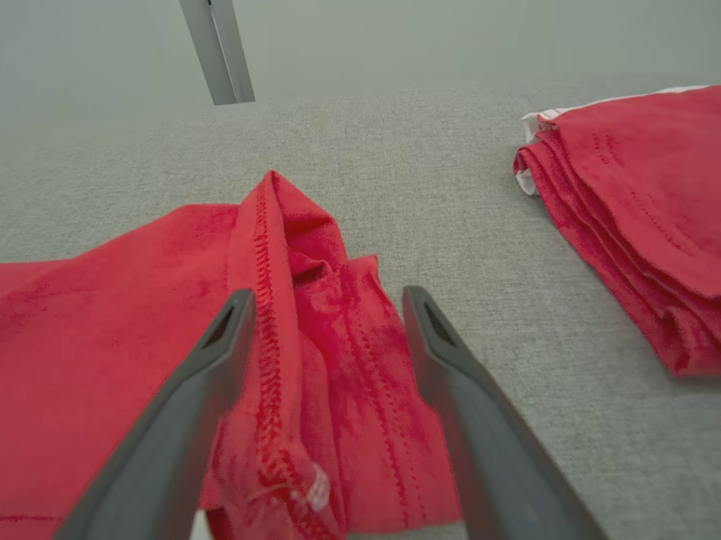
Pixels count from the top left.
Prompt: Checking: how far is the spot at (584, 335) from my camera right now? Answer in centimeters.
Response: 14.6 cm

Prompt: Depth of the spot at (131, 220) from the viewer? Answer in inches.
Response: 7.8 in

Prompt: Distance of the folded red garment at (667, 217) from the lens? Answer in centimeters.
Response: 15.4 cm

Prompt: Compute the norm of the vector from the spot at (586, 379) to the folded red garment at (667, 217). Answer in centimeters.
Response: 7.3 cm

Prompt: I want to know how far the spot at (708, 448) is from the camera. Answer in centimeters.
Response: 12.1 cm

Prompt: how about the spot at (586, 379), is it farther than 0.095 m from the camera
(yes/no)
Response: yes

